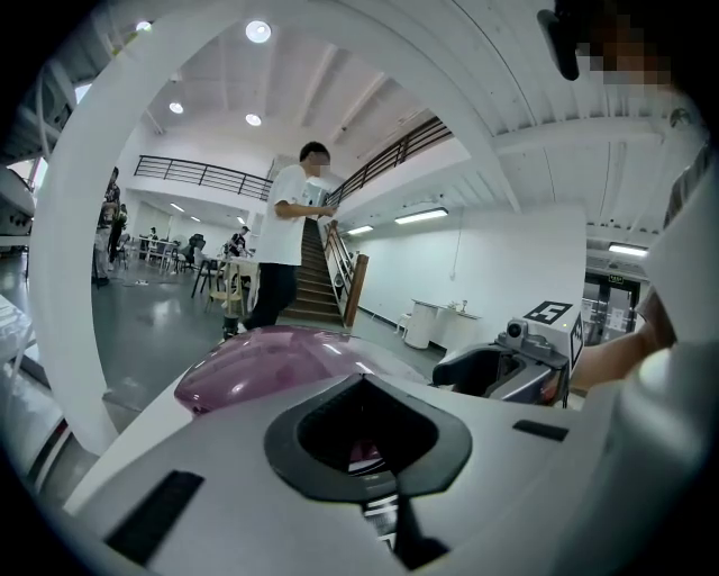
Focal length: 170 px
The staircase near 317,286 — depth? The image puts the staircase near 317,286 at a depth of 340 cm.
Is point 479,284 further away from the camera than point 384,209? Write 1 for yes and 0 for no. 0
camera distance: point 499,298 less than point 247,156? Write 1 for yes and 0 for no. 1
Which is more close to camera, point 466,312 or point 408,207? In the comparison between point 466,312 and point 408,207, the closer to the camera is point 466,312.
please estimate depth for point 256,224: From the viewpoint of this photo, point 256,224 is 504 cm away.
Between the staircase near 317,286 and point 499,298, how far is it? A string stretched from point 499,298 to the staircase near 317,286 would measure 318 cm.
